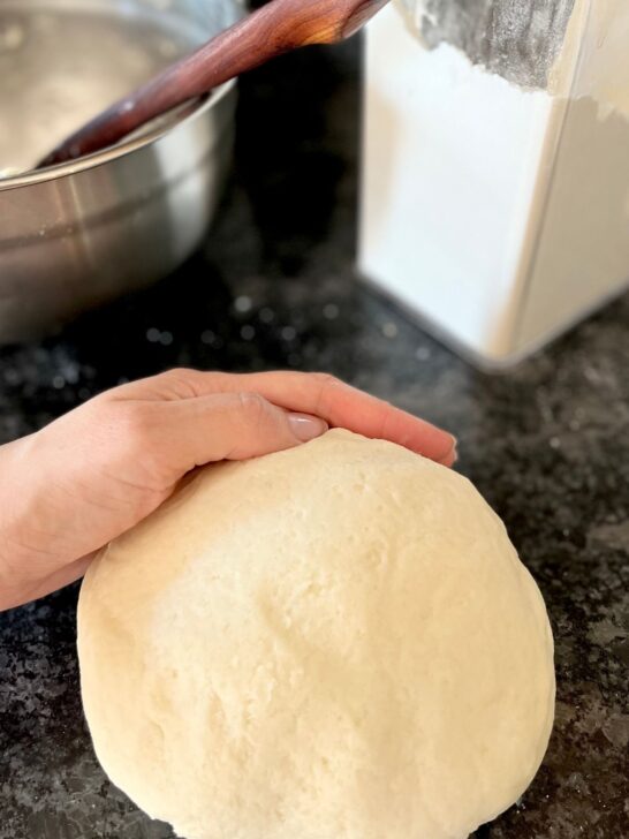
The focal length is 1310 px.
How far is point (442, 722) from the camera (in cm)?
46.5
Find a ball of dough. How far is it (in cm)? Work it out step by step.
Position in the image: (317, 652)
Edges: (78, 649), (552, 656)
Apparent span = √((552 - 78)² + (656 - 649)²) = 474 px
Actual span ≈ 17.0 cm
Distance from the camera = focal length × actual span / apparent span = 1310 × 17.0 / 474 = 47.0 cm
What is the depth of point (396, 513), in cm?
48.8
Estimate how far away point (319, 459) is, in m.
0.51
